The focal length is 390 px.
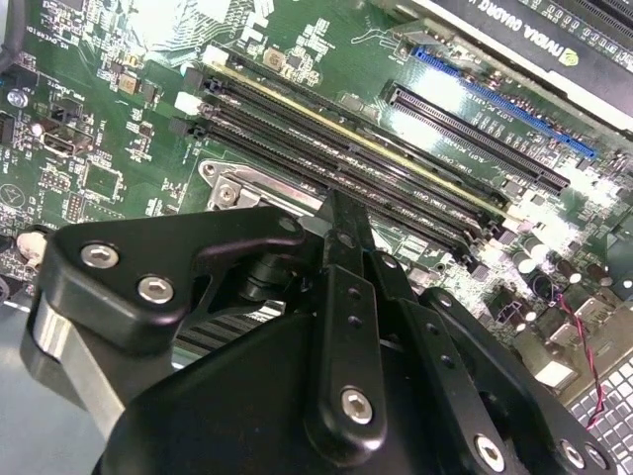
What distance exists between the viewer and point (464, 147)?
0.581 feet

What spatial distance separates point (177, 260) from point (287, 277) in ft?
0.127

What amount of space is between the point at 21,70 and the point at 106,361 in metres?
0.162

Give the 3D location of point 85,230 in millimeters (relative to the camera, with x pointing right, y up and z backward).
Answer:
(-45, 1, -76)

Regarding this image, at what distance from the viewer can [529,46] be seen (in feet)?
0.313

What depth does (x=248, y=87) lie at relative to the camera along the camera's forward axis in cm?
16.5

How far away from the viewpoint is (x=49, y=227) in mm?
203

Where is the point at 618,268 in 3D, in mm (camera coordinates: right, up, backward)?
(157, -18, -200)

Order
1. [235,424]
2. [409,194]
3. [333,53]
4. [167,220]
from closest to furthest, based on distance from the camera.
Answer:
1. [235,424]
2. [167,220]
3. [333,53]
4. [409,194]

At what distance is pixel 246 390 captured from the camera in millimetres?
67

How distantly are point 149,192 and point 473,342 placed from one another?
159 millimetres

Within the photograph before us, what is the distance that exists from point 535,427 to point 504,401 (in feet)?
0.038

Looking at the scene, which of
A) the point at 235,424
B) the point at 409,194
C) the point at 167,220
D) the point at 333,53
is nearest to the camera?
the point at 235,424

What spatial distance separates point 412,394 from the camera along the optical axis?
0.274ft

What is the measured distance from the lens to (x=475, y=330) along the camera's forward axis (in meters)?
0.114

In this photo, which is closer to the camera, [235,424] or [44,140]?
[235,424]

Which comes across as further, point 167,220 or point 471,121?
point 471,121

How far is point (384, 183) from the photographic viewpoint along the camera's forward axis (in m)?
0.184

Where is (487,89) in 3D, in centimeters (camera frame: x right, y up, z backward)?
(7.3, 6.1, -16.5)

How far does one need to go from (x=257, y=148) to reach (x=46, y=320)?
0.391 feet

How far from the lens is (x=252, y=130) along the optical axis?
17.2 cm

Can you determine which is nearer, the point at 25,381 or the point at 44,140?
the point at 44,140
